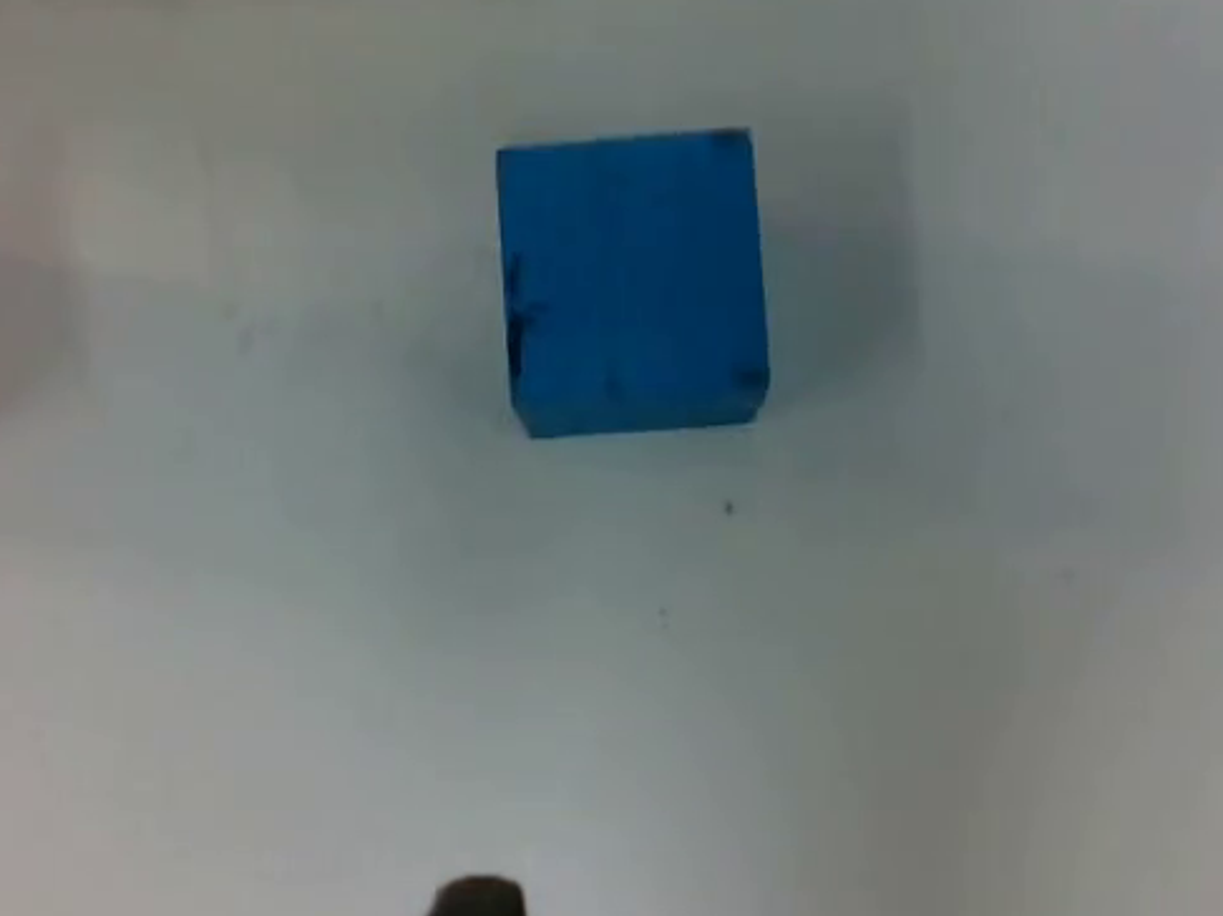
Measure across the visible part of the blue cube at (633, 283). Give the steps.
Physical size: about 4.9 cm
Edges: (505, 293), (761, 275)
Size in pixels = sqrt((761 - 505)^2 + (293 - 275)^2) = 257 px
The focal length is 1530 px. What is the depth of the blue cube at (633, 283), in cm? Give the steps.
Depth = focal length * physical size / size in pixels = 1530 * 4.9 / 257 = 29.2 cm
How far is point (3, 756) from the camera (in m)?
0.338
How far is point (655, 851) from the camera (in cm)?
33.2
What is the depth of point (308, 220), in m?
0.346
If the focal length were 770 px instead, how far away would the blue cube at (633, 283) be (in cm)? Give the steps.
Depth = focal length * physical size / size in pixels = 770 * 4.9 / 257 = 14.7 cm
